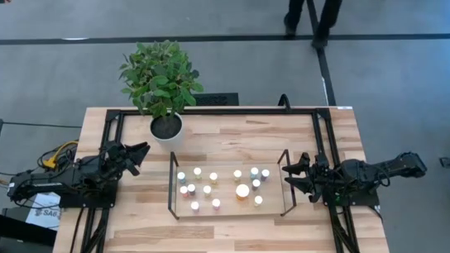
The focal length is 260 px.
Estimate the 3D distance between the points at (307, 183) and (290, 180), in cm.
5.0
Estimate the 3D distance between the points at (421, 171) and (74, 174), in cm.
115.0
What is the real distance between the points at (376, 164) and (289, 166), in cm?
28.5
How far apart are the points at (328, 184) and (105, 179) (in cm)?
72.2
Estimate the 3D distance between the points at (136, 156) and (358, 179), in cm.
71.4
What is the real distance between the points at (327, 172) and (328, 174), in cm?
0.9
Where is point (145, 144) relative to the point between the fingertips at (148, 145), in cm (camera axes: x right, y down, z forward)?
-1.4, -0.3, 0.9
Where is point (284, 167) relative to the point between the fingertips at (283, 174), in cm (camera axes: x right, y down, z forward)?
0.9, -2.0, 1.6
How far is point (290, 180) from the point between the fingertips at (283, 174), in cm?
3.7
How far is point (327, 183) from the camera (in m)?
0.837
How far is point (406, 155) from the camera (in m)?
0.870
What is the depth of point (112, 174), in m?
0.864
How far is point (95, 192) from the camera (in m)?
0.907
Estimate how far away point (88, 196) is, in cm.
93.3
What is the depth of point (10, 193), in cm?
87.8
